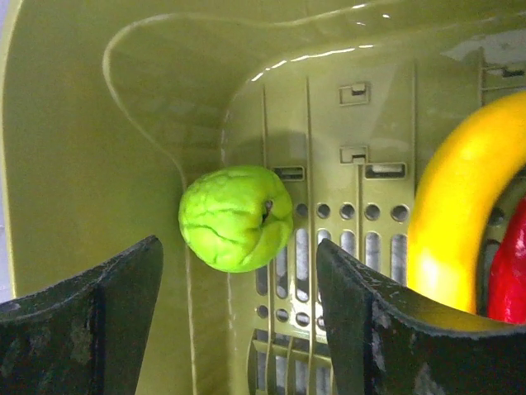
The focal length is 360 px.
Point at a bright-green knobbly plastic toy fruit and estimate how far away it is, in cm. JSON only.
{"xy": [235, 207], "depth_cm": 19.4}
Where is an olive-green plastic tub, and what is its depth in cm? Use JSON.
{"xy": [158, 90], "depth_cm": 20.3}
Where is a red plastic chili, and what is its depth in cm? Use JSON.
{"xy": [518, 268], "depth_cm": 16.6}
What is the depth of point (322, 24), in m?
0.191
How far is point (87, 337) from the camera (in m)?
0.082
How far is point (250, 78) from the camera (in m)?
0.246
